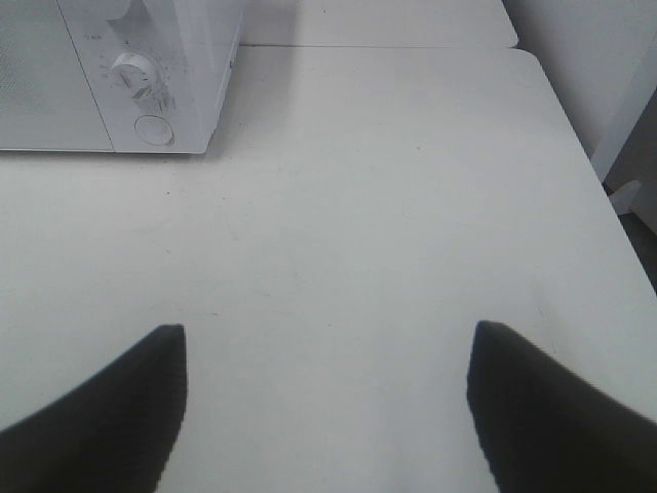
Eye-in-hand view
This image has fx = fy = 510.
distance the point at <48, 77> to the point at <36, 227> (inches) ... 5.3
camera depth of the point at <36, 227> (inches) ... 18.7
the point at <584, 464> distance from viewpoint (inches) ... 2.9
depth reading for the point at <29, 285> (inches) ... 17.0
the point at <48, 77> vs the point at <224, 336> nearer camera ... point at <224, 336>
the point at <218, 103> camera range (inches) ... 22.0
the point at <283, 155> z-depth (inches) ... 21.5
